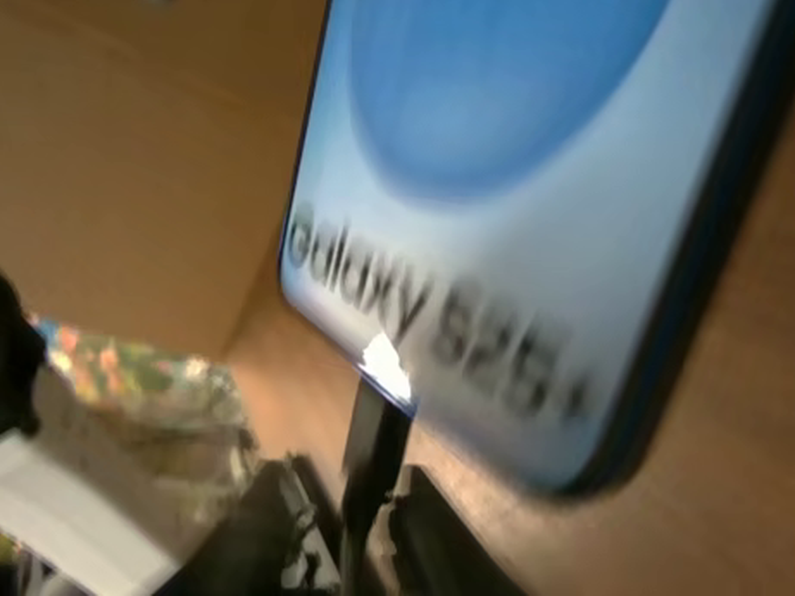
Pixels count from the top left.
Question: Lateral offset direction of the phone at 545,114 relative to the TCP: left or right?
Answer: right

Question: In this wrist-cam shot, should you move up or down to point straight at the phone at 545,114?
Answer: up

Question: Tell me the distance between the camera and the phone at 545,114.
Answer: 2.4 inches

